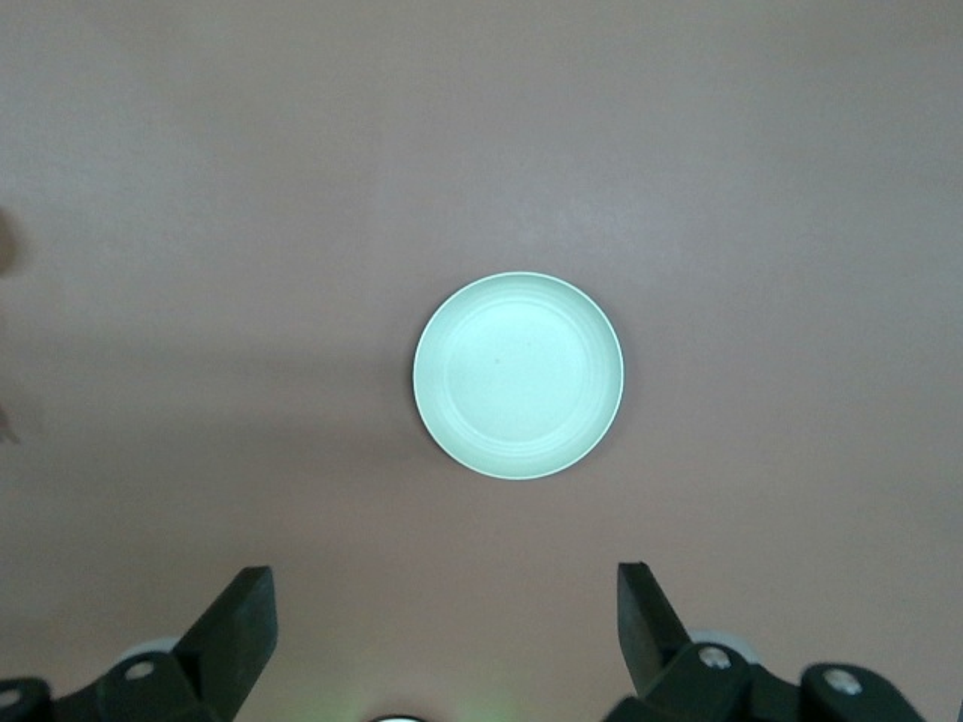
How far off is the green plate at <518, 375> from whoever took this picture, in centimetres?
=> 63.8 centimetres
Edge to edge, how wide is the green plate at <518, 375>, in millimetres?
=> 225 millimetres
